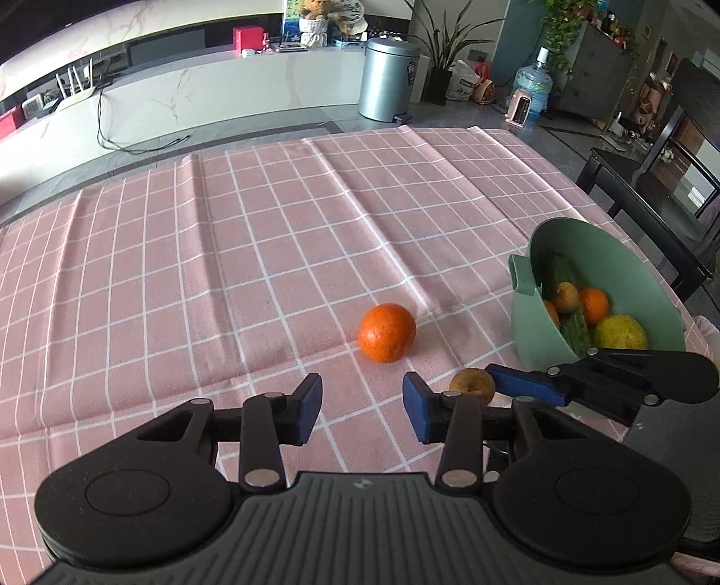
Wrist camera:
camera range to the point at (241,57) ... 1.13m
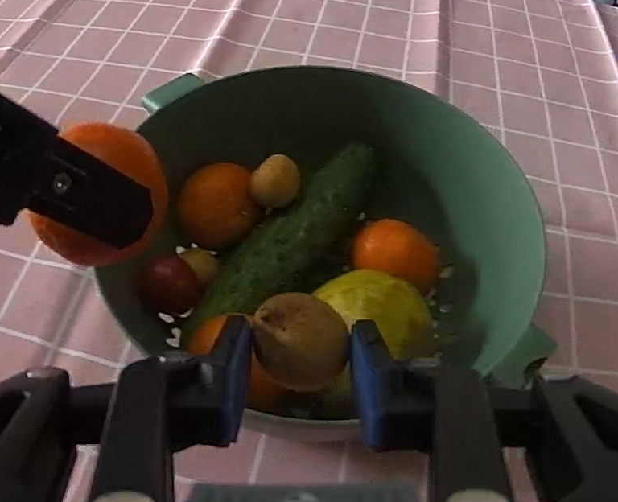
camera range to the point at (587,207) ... 0.37m
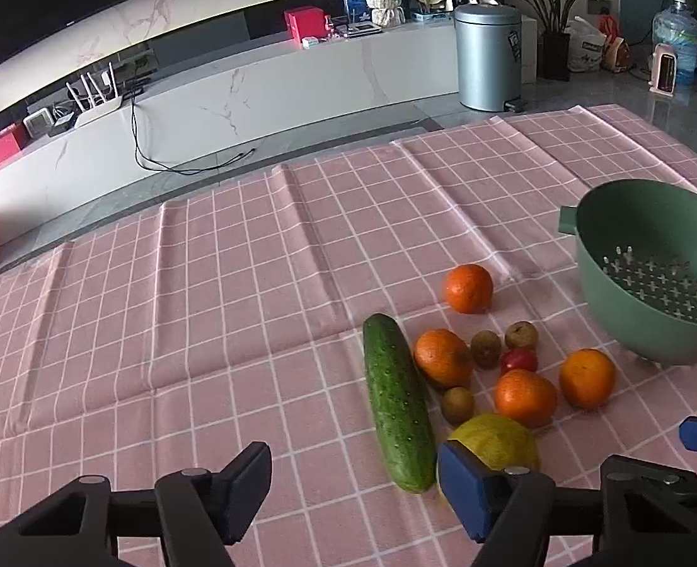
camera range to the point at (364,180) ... 0.60m
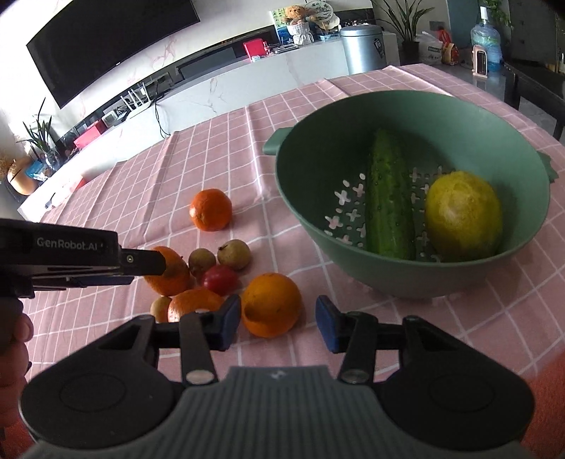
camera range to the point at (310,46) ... 1.30m
